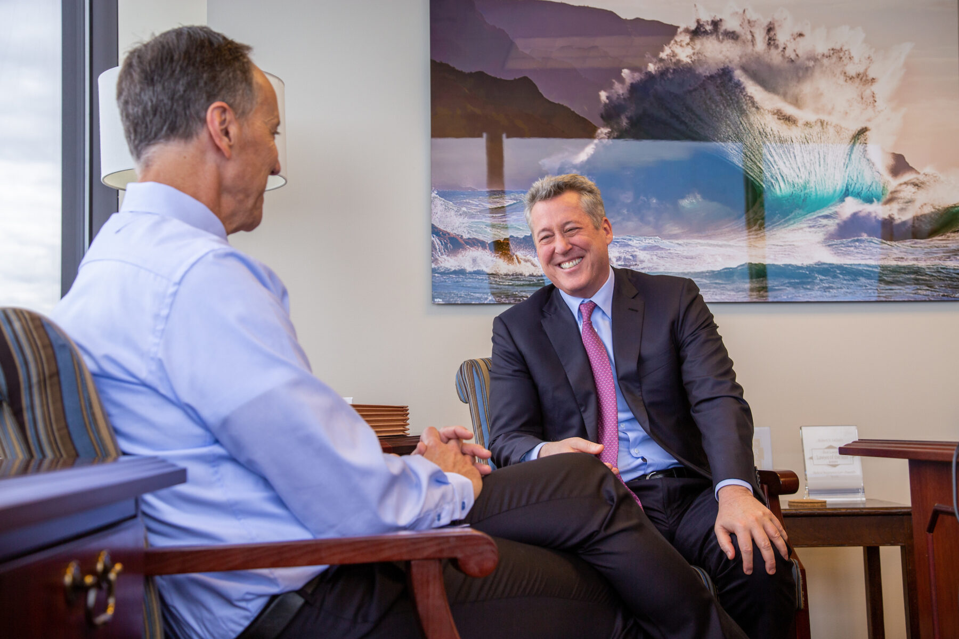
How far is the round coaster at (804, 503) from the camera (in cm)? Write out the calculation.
Edges: (788, 503), (826, 503)
Physical size ≈ 13.7 cm
Size in the image = 826 − 788 = 38 px
Focal length ≈ 730 px
Depth = focal length × physical size / size in the image = 730 × 13.7 / 38 = 263.2 cm
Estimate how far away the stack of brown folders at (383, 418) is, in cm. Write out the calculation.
Edges: (352, 407), (408, 407)
Physical size ≈ 20.1 cm
Size in the image = 408 − 352 = 56 px
Depth = focal length × physical size / size in the image = 730 × 20.1 / 56 = 262.0 cm
